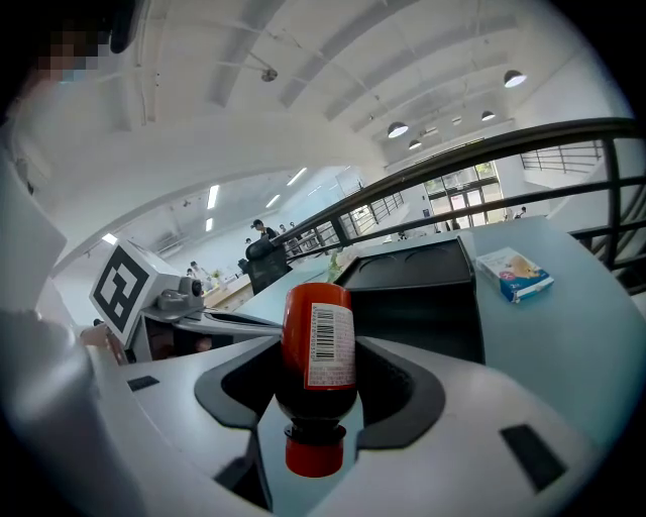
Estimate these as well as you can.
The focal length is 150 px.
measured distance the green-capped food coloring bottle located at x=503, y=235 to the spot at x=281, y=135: not found
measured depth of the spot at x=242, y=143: 2.12 m
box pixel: x=424, y=304
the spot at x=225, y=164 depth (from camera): 2.03 m
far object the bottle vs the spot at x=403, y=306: the spot at x=403, y=306
